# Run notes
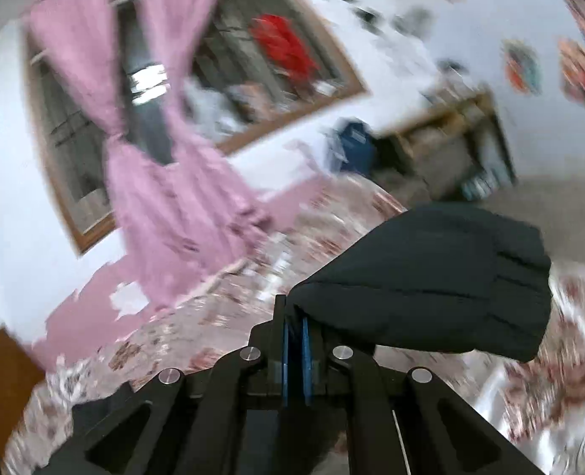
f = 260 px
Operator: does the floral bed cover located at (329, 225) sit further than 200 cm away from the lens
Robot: No.
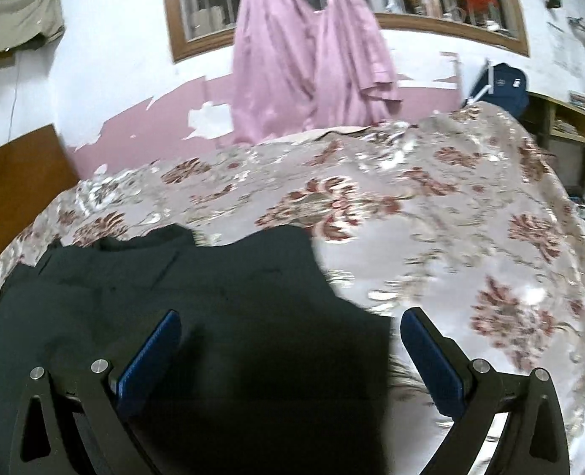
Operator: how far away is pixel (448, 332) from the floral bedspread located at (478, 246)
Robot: 20.8 cm.
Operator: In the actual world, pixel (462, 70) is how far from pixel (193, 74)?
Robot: 118.1 cm.
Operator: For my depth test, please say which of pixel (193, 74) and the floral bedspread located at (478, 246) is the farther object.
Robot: Pixel (193, 74).
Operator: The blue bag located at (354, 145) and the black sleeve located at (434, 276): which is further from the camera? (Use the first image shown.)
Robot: The blue bag.
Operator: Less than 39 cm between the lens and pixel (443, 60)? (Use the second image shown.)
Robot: No.
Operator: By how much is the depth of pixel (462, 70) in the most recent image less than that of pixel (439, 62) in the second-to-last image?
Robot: 57.6 cm.
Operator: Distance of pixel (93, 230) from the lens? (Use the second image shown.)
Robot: 43.8 cm.
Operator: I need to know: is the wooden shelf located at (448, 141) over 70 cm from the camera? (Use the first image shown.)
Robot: Yes.
